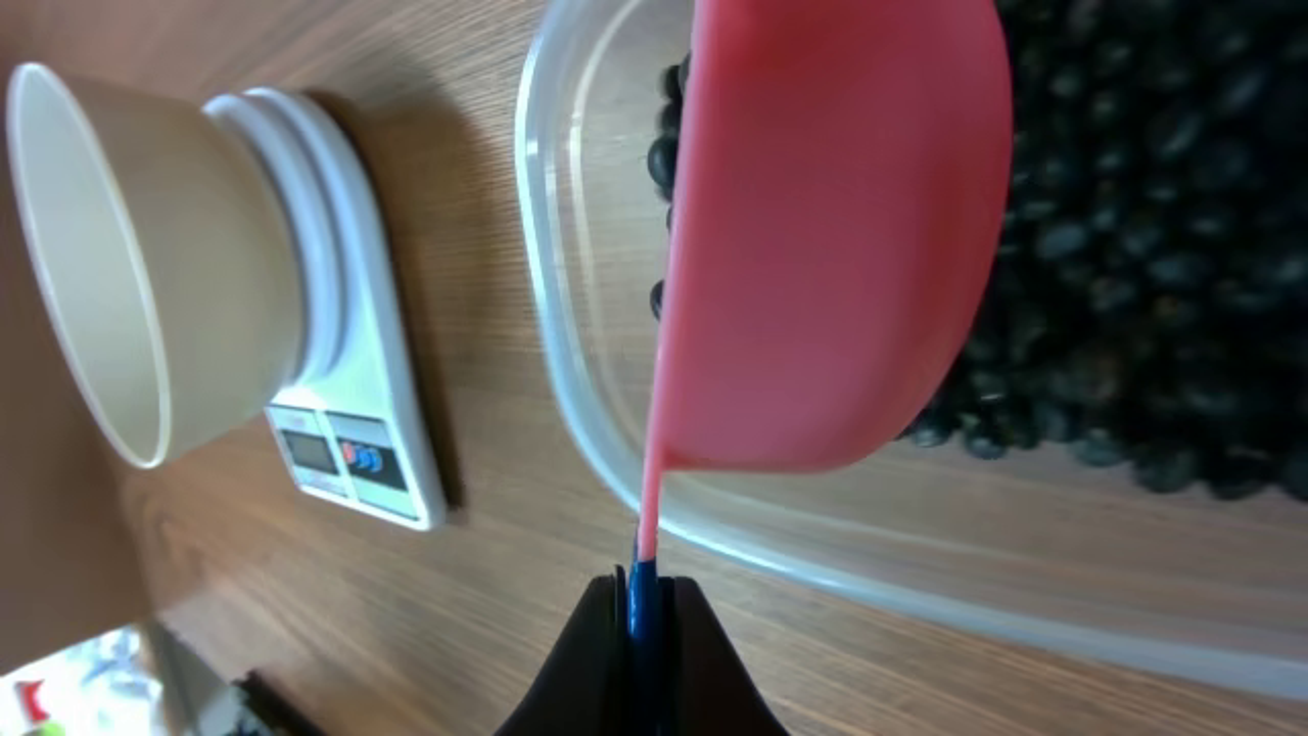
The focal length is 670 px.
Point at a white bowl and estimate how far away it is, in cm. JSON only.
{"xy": [160, 252], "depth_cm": 22.8}
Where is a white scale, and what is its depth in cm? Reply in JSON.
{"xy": [352, 436], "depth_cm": 33.6}
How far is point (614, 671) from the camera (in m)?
0.069
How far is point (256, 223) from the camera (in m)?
0.264
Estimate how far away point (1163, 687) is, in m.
0.152
